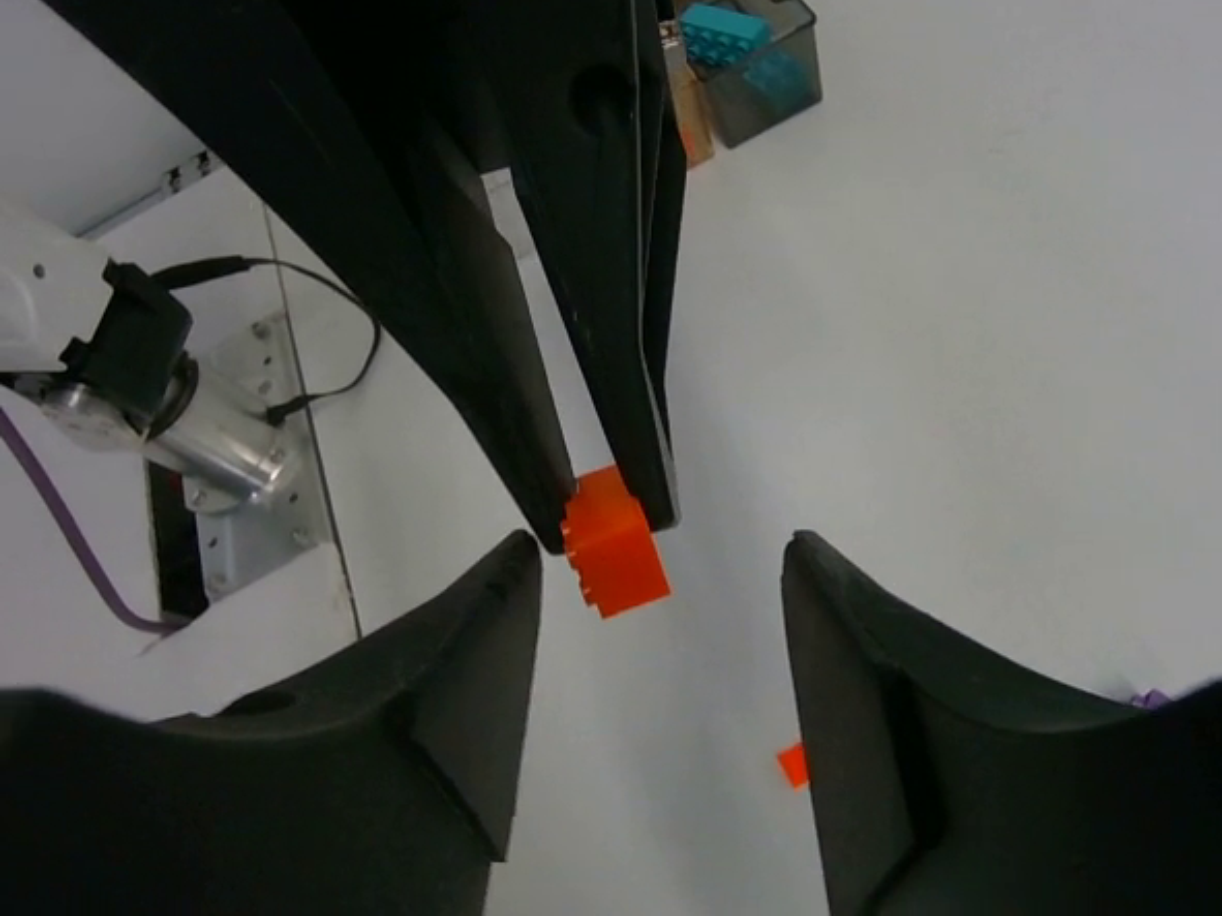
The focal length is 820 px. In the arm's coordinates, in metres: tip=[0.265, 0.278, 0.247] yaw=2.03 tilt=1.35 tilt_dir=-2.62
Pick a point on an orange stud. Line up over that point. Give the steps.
Orange stud: pixel (608, 538)
Spot straight below the gripper: (661, 552)
Offset right in the picture ~ -0.005 m
Offset up in the picture ~ -0.002 m
Picture right, in the arm's axes = (cos(yaw), sin(yaw)) = (cos(2.03), sin(2.03)) = (-0.443, 0.896)
Picture up, in the arm's axes = (-sin(yaw), cos(yaw)) = (-0.896, -0.443)
Move = offset right * picture right + offset up * picture up = -0.005 * (-0.443, 0.896) + (-0.002) * (-0.896, -0.443) = (0.004, -0.004) m
New position = tip + move = (0.265, 0.278) + (0.004, -0.004) = (0.269, 0.274) m
Distance to move = sqrt(0.004**2 + (-0.004)**2) = 0.006 m
Lined up before moving (within 0.02 m)? 0.006 < 0.02, so yes
